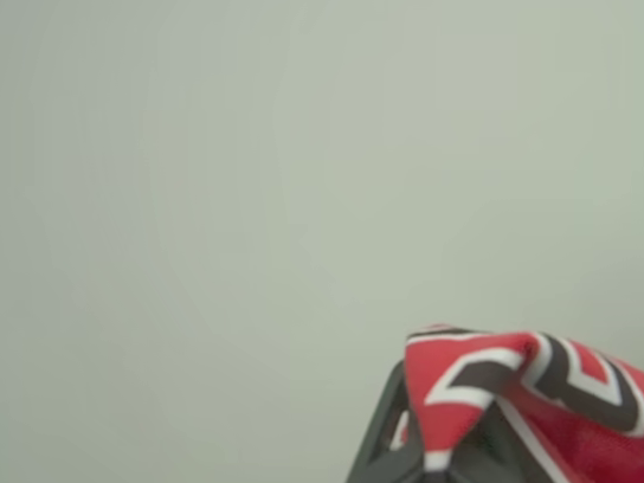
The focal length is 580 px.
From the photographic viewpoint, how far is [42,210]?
1.992ft

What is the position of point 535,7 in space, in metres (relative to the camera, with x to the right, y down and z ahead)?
(0.254, -0.280, 0.692)

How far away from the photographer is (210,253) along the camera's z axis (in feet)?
2.10

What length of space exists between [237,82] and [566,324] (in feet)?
1.61

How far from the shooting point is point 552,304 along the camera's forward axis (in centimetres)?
72.6

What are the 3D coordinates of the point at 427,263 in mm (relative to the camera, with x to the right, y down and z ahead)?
(127, 25, 687)

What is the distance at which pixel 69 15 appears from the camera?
600 mm

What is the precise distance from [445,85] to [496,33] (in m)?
0.09

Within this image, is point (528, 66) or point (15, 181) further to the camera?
point (528, 66)

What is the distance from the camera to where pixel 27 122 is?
23.52 inches

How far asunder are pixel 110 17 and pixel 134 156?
125mm

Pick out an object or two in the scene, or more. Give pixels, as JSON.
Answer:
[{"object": "jersey", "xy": [607, 451]}]

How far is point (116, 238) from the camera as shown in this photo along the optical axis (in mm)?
622

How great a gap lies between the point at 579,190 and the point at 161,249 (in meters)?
0.51

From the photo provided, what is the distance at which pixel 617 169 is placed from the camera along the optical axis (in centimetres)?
72.9

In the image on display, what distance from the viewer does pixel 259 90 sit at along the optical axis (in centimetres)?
63.8
